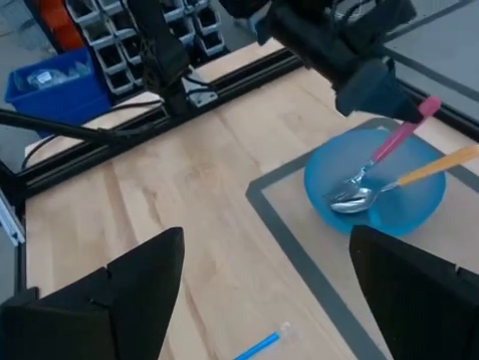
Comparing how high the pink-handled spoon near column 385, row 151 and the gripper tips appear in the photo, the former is higher.
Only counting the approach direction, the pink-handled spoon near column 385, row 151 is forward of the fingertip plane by 0.323 metres.
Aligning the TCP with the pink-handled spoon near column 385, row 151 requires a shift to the right.
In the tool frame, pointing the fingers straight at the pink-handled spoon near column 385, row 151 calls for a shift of 0.189 metres to the right and 0.056 metres down.
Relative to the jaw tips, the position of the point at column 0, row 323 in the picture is lower.
